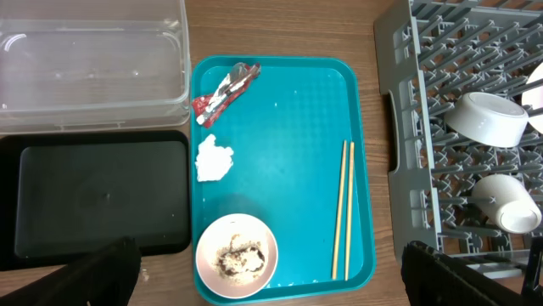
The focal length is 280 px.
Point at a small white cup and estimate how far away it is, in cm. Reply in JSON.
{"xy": [513, 212], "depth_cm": 42.0}
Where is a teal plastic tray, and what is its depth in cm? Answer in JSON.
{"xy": [287, 123], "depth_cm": 49.8}
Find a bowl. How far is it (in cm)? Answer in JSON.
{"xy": [240, 224], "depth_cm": 43.2}
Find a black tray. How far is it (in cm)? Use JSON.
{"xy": [95, 186], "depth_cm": 43.1}
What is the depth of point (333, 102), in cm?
52.0
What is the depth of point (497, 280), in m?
0.518
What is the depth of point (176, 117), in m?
0.432
